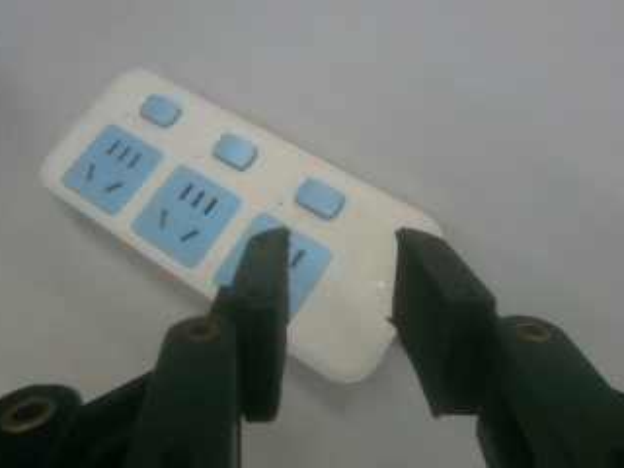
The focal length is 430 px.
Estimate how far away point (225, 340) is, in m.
0.069
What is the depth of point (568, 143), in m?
0.198
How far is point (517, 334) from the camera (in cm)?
6.9
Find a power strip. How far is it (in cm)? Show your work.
Location: (180, 176)
Opposite edges: (195, 288), (283, 140)
Apparent size = √((283 - 195)² + (288 - 140)²) = 172 px
Actual size ≈ 7.0 cm
Depth = focal length · actual size / apparent size = 430 · 7.0 / 172 = 17.5 cm
